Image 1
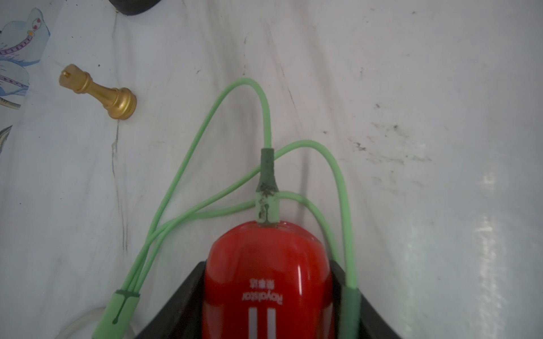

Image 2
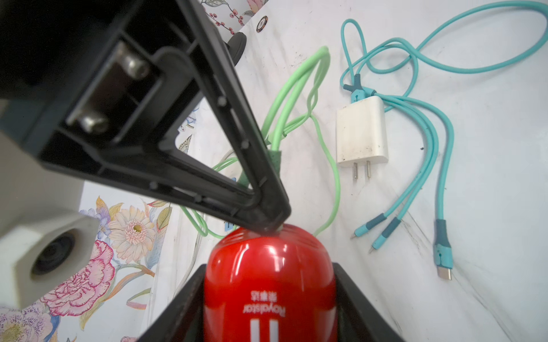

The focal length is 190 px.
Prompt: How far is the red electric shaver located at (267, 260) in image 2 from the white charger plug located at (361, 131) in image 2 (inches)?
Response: about 6.4 inches

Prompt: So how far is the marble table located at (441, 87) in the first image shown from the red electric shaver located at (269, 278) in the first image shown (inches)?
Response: about 4.9 inches

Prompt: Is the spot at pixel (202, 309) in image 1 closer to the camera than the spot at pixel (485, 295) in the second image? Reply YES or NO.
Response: YES

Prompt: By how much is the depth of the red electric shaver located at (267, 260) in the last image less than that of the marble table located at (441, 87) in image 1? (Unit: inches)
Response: 1.3 inches

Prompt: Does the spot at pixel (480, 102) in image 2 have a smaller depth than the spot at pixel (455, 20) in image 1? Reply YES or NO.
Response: NO

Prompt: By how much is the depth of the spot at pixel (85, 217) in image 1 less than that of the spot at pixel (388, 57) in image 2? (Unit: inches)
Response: 2.2 inches

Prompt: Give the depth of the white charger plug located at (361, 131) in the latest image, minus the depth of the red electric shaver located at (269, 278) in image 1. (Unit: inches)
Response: 4.8 inches

